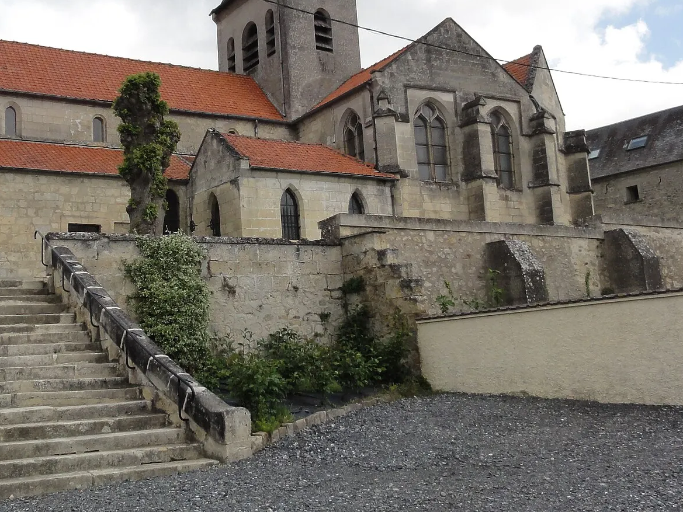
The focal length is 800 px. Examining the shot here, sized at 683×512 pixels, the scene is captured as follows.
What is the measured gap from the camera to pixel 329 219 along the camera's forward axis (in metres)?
16.0

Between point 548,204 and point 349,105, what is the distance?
7.22m

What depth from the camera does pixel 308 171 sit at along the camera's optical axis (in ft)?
68.7

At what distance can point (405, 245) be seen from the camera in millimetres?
16189

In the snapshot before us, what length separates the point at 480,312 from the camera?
13.0 meters

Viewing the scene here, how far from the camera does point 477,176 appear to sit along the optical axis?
25.0m

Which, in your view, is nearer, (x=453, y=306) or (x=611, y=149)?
(x=453, y=306)

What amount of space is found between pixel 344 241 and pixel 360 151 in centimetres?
983

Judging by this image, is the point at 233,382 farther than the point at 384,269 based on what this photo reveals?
No

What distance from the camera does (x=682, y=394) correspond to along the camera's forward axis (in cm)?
1049

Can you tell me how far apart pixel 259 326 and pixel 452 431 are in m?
5.08

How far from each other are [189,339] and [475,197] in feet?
46.7

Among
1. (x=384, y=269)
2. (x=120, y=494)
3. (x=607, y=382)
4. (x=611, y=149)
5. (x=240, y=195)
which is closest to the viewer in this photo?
(x=120, y=494)

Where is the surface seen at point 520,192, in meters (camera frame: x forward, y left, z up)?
(26.82, -5.79, 2.12)

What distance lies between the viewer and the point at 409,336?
1416 cm

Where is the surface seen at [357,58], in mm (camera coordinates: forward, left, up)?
(30590, -630, 7631)

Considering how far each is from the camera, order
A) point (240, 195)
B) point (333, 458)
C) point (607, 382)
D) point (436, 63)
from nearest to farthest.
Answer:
point (333, 458) < point (607, 382) < point (240, 195) < point (436, 63)

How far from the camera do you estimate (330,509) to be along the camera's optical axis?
22.9 feet

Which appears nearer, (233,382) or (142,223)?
(233,382)

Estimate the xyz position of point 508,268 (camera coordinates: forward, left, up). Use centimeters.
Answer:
(1716, -344, -23)

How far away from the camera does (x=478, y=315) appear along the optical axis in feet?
42.8

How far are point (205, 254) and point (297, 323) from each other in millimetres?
2224

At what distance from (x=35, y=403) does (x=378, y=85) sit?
669 inches
